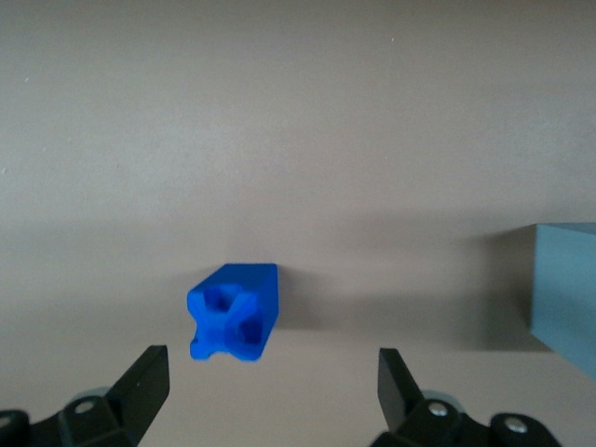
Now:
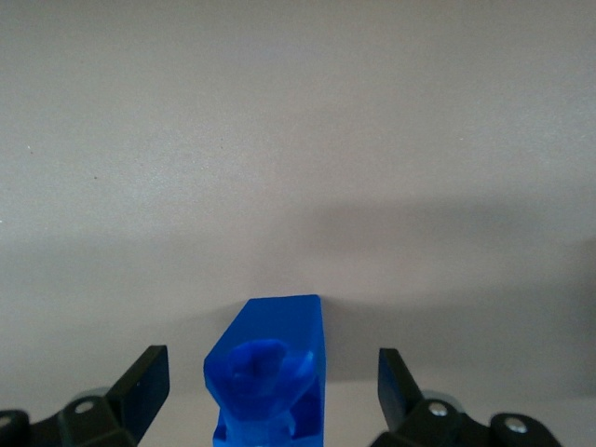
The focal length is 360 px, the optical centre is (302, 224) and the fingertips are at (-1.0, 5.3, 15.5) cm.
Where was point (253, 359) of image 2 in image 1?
[221, 298]
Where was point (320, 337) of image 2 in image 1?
[275, 293]
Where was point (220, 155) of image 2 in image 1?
[211, 155]
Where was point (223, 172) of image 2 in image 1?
[212, 169]
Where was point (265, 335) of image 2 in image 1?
[232, 282]
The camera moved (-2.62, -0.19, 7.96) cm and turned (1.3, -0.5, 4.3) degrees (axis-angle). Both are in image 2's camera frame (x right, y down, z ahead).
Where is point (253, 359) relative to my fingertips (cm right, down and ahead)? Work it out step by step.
In image 1: (221, 298)
Lens distortion: small
Without the rotation = (221, 298) rotated by (-1.3, 0.5, -4.3) degrees = (230, 312)
Shift in y = 312 - 359 = -47 px
Pixels from centre = 312 - 224 = 88 px
Depth = (focal length × move down - pixels from centre × move ahead) / shift = (360 × (-0.19) - 88 × 7.96) / (-47) = (-68.4 - 700.48) / (-47) = -768.88 / (-47) = 16.4 cm
Right of the camera = (x - centre x) × depth / focal length = (253 - 302) × 16.4 / 360 = -2.2 cm
Down from the camera = (y - centre y) × depth / focal length = (359 - 224) × 16.4 / 360 = 6.2 cm
From the fingertips = (right, down, depth) - fingertips = (-2.2, 6.2, 16.4) - (-1.0, 5.3, 15.5) = (-1.2, 0.9, 0.9) cm
Would the fingertips close on that exact spot? maybe
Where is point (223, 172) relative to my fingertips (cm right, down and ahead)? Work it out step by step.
In image 1: (212, 169)
Lens distortion: small
Without the rotation = (212, 169) rotated by (-1.3, 0.5, -4.3) degrees = (212, 184)
Shift in y = 184 - 172 = 12 px
Pixels from centre = 184 - 224 = -40 px
Depth = (focal length × move down - pixels from centre × move ahead) / shift = (360 × (-0.19) - (-40) × 7.96) / 12 = (-68.4 - (-318.4)) / 12 = 250 / 12 = 20.8 cm
Right of the camera = (x - centre x) × depth / focal length = (223 - 302) × 20.8 / 360 = -4.6 cm
Down from the camera = (y - centre y) × depth / focal length = (172 - 224) × 20.8 / 360 = -3.0 cm
From the fingertips = (right, down, depth) - fingertips = (-4.6, -3.0, 20.8) - (-1.0, 5.3, 15.5) = (-3.6, -8.3, 5.3) cm
Would the fingertips close on that exact spot? no
